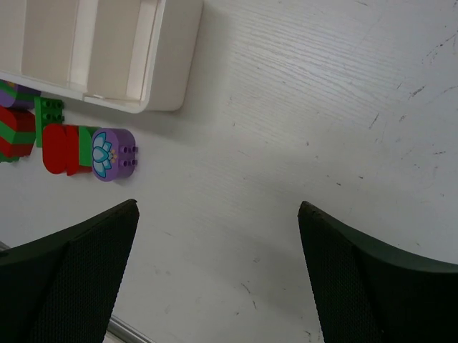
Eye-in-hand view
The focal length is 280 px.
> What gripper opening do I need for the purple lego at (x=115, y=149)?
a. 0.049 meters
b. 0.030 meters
a
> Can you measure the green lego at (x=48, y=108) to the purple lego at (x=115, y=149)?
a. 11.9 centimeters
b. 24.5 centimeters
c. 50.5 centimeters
a
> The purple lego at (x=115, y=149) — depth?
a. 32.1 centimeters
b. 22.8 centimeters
a
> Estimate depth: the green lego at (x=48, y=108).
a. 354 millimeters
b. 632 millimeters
a
